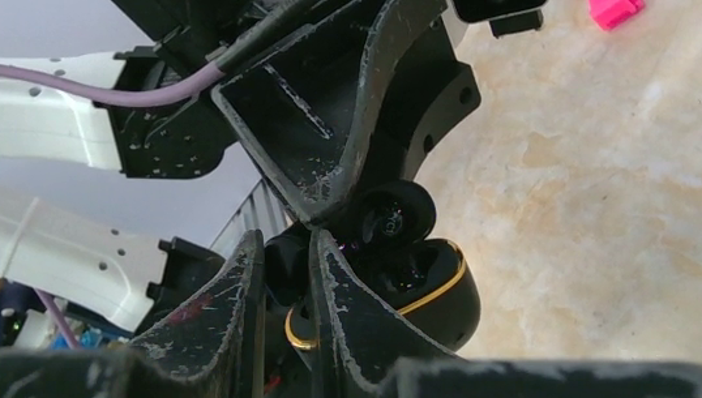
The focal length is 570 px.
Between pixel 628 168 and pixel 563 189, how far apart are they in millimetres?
42

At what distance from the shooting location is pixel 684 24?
1.179ft

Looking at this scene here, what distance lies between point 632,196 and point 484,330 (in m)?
0.121

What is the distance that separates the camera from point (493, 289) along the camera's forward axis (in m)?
0.384

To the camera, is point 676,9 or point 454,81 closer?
point 454,81

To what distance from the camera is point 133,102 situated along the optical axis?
0.278m

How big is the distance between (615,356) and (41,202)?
1.313 ft

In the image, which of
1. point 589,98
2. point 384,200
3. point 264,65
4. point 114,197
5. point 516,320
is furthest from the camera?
point 114,197

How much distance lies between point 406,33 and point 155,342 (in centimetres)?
16.8

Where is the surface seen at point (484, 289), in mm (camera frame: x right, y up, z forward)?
(88, -60, 389)

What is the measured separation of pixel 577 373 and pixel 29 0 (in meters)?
0.721

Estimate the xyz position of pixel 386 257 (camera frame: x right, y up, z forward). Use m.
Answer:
(0.010, -0.017, 0.167)

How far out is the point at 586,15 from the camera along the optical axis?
431mm

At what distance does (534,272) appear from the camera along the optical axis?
364 mm

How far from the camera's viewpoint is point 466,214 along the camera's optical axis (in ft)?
1.435

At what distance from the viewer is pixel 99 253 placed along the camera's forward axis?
42.7 centimetres

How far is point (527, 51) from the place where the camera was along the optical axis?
468mm

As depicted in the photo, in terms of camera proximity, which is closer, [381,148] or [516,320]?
[381,148]

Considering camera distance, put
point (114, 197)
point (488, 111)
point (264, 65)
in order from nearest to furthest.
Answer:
point (264, 65) < point (488, 111) < point (114, 197)

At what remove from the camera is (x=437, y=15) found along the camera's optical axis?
0.226 m

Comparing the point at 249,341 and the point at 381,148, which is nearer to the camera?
the point at 249,341

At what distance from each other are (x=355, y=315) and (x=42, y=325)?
1.457 meters

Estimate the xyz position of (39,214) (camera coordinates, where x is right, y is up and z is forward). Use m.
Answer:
(-0.238, -0.012, 0.413)
